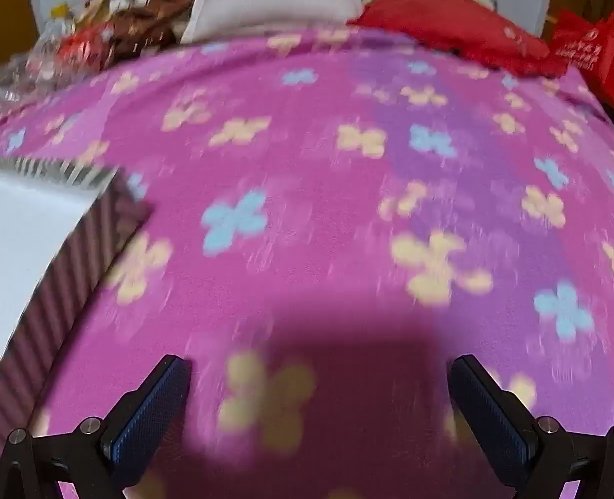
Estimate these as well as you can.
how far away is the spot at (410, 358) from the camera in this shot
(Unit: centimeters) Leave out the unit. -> 11.2
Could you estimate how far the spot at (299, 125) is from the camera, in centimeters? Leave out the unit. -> 19.6
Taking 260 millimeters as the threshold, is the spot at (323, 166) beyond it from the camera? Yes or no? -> no
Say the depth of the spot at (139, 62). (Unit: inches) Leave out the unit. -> 12.0
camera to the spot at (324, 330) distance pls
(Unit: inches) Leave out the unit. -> 4.8
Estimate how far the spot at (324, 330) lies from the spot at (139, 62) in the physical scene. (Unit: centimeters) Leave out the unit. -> 40.5
